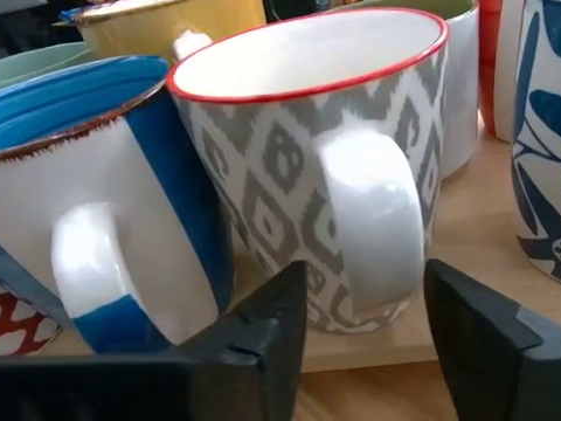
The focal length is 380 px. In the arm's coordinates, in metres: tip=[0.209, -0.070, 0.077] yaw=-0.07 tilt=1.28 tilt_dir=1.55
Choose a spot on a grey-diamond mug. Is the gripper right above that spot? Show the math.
Grey-diamond mug: pixel (316, 152)
Going straight down, the gripper lands at: (370, 276)
Offset right in the image ≈ -0.007 m
Offset up in the image ≈ 0.005 m
Image right, in the arm's axes = (cos(yaw), sin(yaw)) = (cos(-0.07), sin(-0.07)) = (0.998, -0.070)
Image up, in the arm's axes = (-sin(yaw), cos(yaw)) = (0.070, 0.998)
Move = offset right × image right + offset up × image up = -0.007 × (0.998, -0.070) + 0.005 × (0.070, 0.998) = (-0.007, 0.005) m
Target = tip + move = (0.209, -0.070) + (-0.007, 0.005) = (0.202, -0.065) m
Length of the move = √((-0.007)² + 0.005²) = 0.009 m
Lined up (within 0.02 m)? 0.009 < 0.02, so yes
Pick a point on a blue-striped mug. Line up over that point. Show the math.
Blue-striped mug: pixel (81, 211)
Going straight down, the gripper lands at: (370, 276)
Offset right in the image ≈ -0.072 m
Offset up in the image ≈ 0.004 m
Image right, in the arm's axes = (cos(yaw), sin(yaw)) = (cos(-0.07), sin(-0.07)) = (0.998, -0.070)
Image up, in the arm's axes = (-sin(yaw), cos(yaw)) = (0.070, 0.998)
Move = offset right × image right + offset up × image up = -0.072 × (0.998, -0.070) + 0.004 × (0.070, 0.998) = (-0.072, 0.009) m
Target = tip + move = (0.209, -0.070) + (-0.072, 0.009) = (0.137, -0.061) m
Length of the move = √((-0.072)² + 0.009²) = 0.073 m
Lined up already (within 0.02 m)? 0.073 ≥ 0.02, so no
